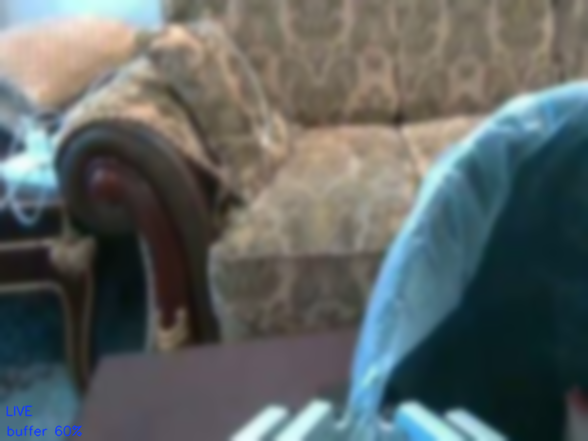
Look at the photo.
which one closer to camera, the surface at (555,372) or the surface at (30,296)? The nearer to the camera, of the surface at (555,372) and the surface at (30,296), is the surface at (555,372).
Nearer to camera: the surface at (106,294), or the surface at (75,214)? Depth-wise, of the surface at (106,294) and the surface at (75,214), the nearer is the surface at (75,214).
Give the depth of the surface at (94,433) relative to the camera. The range from the camera to the surface at (94,433) is 670 millimeters.
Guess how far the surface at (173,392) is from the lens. In this image, the depth of the surface at (173,392) is roughly 713 millimeters.
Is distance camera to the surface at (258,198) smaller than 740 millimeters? no
